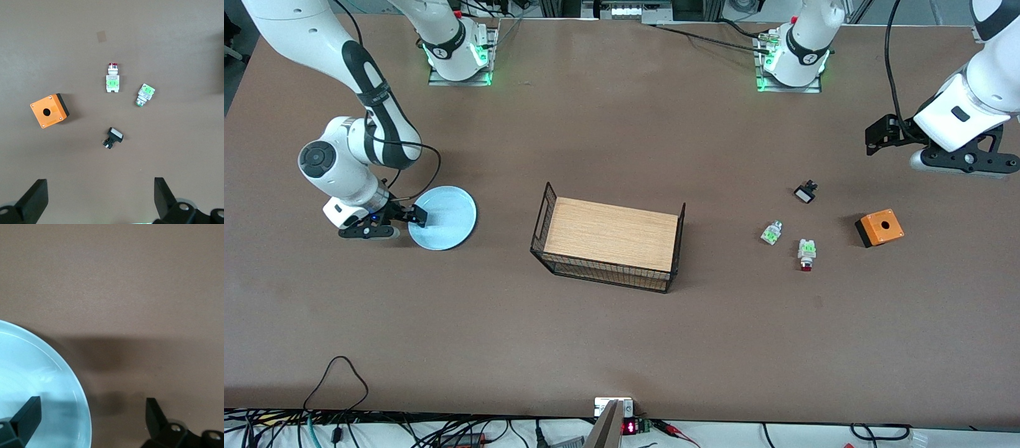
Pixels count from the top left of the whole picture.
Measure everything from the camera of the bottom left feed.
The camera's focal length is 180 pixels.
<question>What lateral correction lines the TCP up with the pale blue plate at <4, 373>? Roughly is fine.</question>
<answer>8 cm left.</answer>
